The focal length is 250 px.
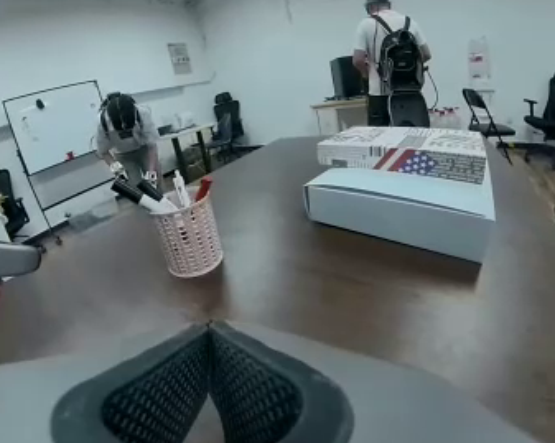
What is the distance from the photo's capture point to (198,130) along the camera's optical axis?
125.72 inches

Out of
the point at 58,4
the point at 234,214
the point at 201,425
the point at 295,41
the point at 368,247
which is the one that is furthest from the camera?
the point at 295,41

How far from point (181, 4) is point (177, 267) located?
523.0 cm

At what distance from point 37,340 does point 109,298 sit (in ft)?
0.366

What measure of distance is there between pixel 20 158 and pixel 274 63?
3845mm

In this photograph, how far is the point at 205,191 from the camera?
290mm

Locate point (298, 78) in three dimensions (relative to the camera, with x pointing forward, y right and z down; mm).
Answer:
(3558, 411, -2188)

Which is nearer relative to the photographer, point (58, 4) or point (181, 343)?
point (181, 343)

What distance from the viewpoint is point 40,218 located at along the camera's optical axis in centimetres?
209.4

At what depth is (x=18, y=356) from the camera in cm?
17.8

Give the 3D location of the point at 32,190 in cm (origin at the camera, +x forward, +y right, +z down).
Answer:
(194.1, -274.2, -31.0)

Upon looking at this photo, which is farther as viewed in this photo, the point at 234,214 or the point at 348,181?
the point at 234,214

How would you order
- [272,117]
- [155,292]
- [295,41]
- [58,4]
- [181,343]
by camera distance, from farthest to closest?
[272,117] > [295,41] > [58,4] > [155,292] > [181,343]

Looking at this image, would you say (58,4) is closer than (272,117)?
Yes

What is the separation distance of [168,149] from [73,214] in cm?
174.1

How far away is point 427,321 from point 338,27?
3.958 metres

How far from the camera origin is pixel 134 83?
2.882 m

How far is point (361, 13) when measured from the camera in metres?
2.737

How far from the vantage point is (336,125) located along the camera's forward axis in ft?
11.229

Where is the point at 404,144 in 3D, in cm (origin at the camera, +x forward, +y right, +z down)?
(37.3, 20.0, -11.4)

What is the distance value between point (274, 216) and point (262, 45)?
13.737ft

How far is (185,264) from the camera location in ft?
1.007

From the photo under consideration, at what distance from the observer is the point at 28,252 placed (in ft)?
0.467
